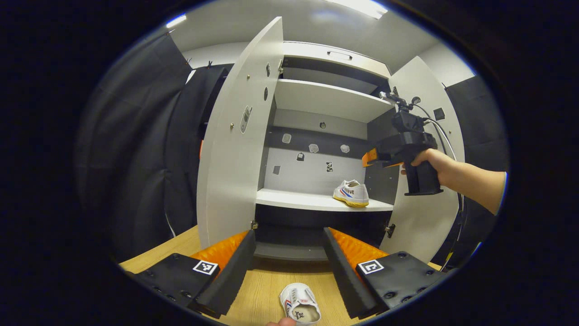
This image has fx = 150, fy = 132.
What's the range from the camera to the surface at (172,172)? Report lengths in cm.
72.2 cm.
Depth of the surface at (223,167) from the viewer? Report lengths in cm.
17.0 cm.
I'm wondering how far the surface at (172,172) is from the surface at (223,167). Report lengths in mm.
878 mm.
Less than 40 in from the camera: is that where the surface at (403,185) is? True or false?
True.
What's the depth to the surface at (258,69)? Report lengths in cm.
21.5 cm.
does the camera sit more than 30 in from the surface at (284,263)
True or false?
False.
